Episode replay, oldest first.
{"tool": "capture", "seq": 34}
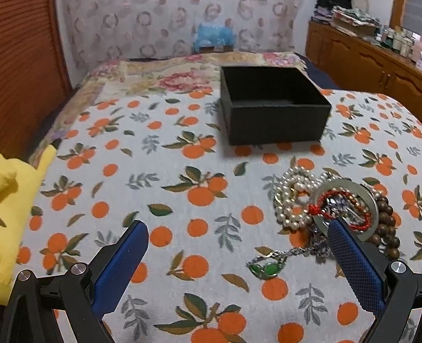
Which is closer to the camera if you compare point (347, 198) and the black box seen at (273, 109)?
point (347, 198)
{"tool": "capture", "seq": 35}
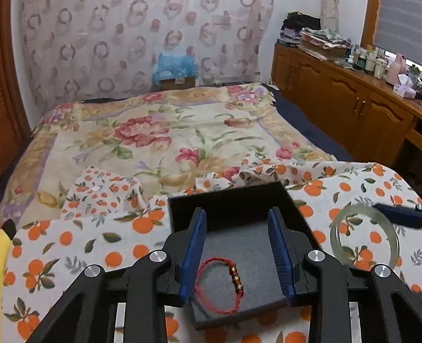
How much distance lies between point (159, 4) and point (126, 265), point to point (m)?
1.921 meters
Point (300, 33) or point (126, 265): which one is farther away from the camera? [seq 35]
point (300, 33)
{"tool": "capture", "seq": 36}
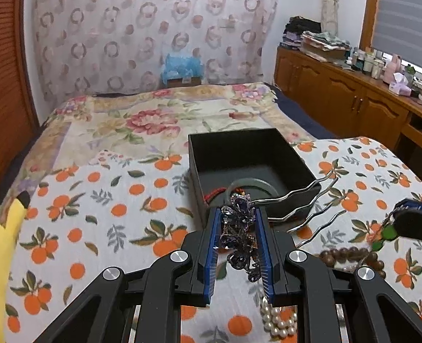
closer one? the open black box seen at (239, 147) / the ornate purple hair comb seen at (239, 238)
the ornate purple hair comb
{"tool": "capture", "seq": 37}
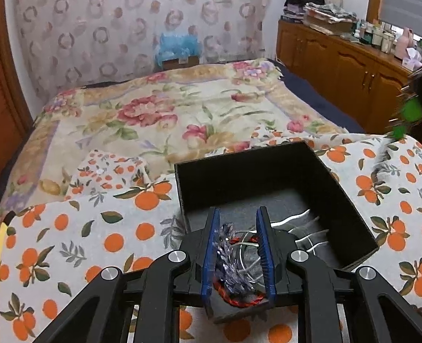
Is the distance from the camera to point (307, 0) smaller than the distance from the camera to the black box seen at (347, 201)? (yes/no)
no
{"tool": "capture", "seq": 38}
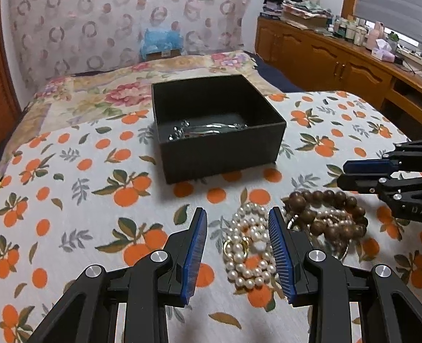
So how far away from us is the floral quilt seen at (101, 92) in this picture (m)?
1.028 meters
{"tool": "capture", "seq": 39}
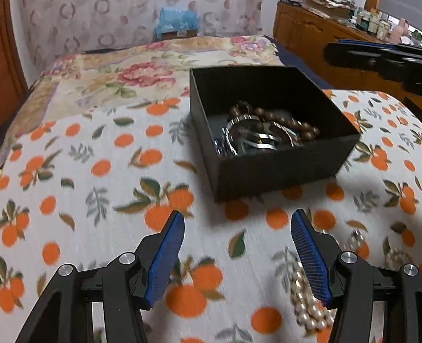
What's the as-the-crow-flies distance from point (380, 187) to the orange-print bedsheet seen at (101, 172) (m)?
0.290 meters
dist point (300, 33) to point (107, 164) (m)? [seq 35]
1.786 meters
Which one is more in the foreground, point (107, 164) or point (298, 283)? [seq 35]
point (298, 283)
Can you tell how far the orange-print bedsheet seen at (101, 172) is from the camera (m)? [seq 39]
0.198 meters
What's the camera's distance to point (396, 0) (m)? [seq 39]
0.879 meters
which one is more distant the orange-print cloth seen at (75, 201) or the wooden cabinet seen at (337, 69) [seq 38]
the wooden cabinet
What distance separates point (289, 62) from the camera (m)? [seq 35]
1.805 meters
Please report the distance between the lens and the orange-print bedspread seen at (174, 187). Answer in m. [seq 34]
0.235 meters
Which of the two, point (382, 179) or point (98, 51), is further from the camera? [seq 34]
point (98, 51)
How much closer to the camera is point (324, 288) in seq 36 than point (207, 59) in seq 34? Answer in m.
1.232 meters
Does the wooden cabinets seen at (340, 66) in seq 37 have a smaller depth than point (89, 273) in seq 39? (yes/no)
no
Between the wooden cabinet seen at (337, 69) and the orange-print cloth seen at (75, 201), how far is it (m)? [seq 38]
1.610 meters
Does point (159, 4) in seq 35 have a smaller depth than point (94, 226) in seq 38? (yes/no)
no
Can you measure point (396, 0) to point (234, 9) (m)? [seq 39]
1.450 meters
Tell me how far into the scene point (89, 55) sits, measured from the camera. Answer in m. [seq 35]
1.501 meters
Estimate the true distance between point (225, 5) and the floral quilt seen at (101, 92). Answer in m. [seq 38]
1.463 meters
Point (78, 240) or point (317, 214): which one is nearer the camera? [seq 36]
point (78, 240)
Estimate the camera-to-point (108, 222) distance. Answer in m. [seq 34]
0.206 meters
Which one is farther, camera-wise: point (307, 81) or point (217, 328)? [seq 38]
point (307, 81)
